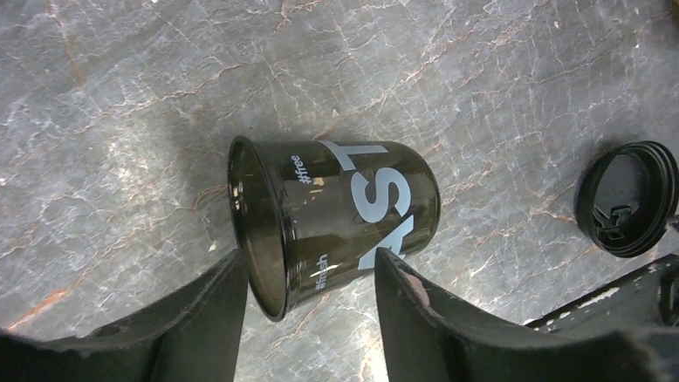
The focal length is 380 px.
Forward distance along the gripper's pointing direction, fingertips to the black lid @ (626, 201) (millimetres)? 117 mm.
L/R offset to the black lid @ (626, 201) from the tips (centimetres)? 25.7 cm right.
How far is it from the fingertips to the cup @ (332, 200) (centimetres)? 2.5 cm.
